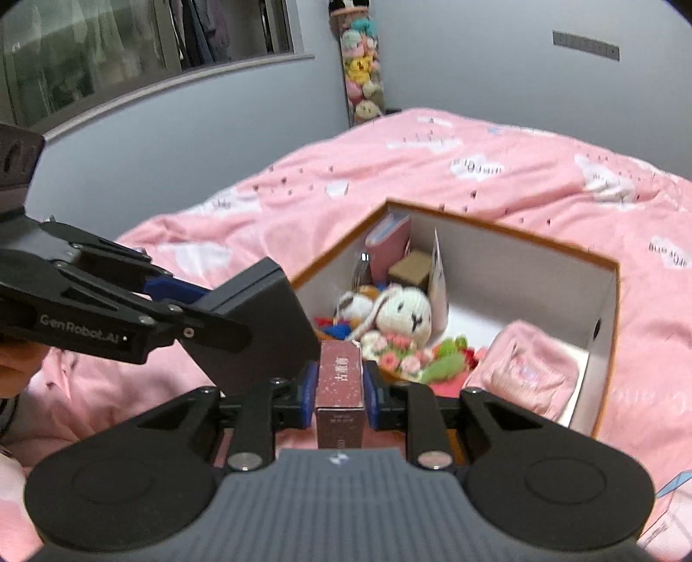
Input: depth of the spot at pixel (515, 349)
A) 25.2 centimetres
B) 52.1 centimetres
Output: A)
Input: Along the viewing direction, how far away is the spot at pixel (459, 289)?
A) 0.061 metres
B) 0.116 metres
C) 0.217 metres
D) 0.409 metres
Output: D)
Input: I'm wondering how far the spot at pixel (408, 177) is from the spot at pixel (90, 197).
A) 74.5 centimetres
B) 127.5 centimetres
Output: B)
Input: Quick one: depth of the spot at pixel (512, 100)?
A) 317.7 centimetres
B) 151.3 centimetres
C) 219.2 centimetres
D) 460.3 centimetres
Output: B)
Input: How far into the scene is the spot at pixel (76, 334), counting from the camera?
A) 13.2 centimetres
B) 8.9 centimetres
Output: B)
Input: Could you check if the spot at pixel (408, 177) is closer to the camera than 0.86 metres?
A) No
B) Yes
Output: B)
